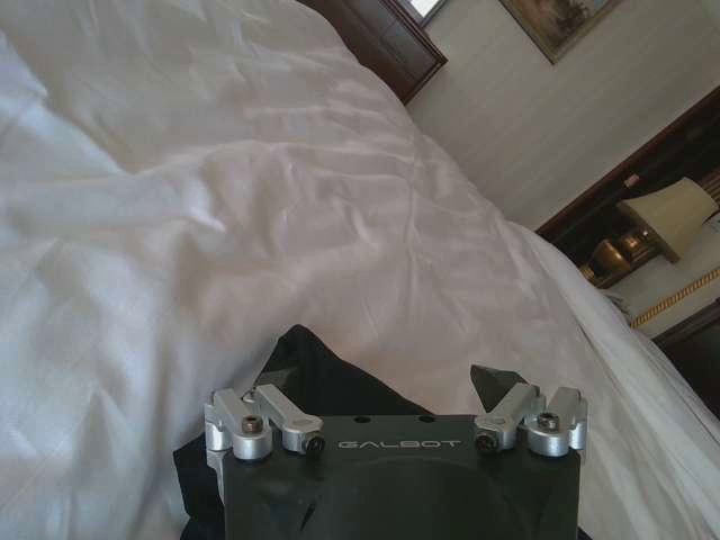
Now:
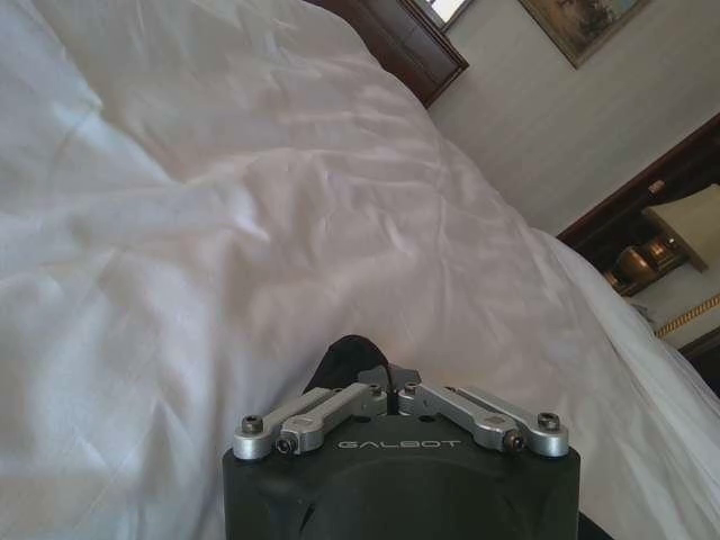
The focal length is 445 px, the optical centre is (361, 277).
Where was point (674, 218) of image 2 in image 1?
[647, 211]
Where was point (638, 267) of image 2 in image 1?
[614, 259]
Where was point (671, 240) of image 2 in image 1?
[644, 232]
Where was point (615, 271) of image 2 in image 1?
[592, 264]
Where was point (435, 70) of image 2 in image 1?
[414, 65]
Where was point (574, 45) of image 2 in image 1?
[550, 41]
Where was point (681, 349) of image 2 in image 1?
[654, 338]
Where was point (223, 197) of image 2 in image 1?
[176, 188]
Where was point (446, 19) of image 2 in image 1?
[424, 14]
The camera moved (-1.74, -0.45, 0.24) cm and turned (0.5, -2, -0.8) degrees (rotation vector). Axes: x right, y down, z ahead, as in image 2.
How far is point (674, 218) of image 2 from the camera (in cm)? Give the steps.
Same point in image 1: (647, 211)
Lens distortion: small
With the camera's turn undone = (647, 211) rotated by (-0.5, 2, 0.8) degrees = (670, 218)
Shift in x = 670 - 674 = -4 px, too small to triangulate
Depth by eye ≈ 219.5 cm
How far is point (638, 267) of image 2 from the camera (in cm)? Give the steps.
Same point in image 1: (614, 259)
Lens distortion: small
With the camera's turn undone = (614, 259) rotated by (-0.5, 2, 0.8) degrees = (635, 266)
Shift in x = 635 - 638 = -3 px, too small to triangulate
Depth by eye ≈ 234.3 cm
